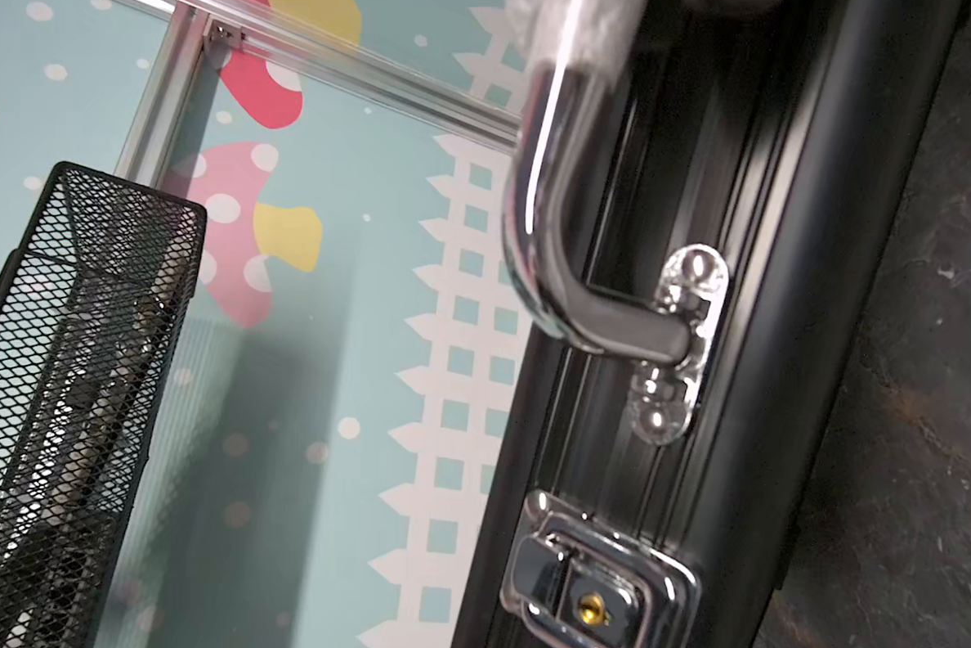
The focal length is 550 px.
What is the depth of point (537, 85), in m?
0.079
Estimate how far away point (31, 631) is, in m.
0.283
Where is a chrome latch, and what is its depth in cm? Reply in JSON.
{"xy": [596, 592], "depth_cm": 11.0}
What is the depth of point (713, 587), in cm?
10.6
